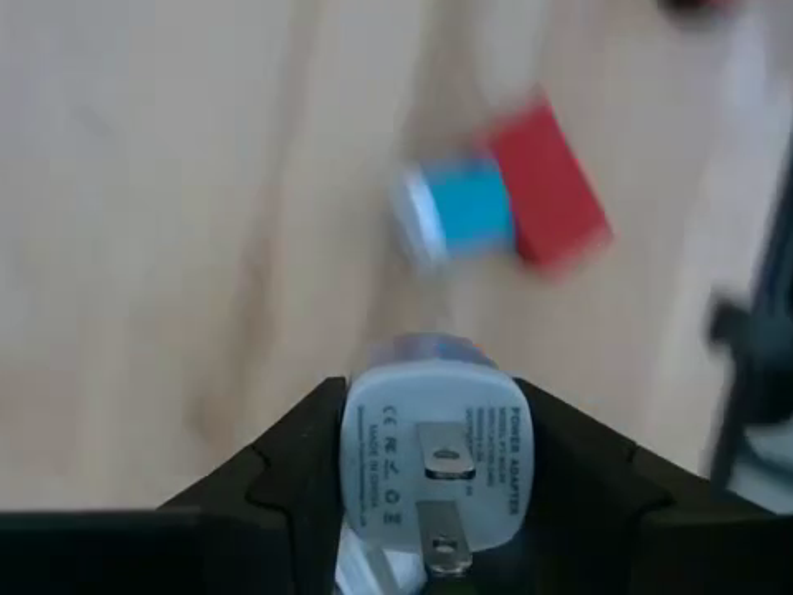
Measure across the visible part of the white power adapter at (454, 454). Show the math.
Physical size ≈ 2.9 cm
Edge pixels: (341, 454), (532, 454)
Apparent size = 532 − 341 = 191 px
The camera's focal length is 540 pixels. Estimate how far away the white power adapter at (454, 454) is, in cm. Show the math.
Depth = focal length × physical size / apparent size = 540 × 2.9 / 191 = 8.2 cm
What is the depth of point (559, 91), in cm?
21.3
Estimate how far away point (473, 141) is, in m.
0.207
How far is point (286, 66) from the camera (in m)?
0.188
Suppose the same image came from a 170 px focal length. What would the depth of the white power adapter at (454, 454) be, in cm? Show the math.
Depth = focal length × physical size / apparent size = 170 × 2.9 / 191 = 2.6 cm
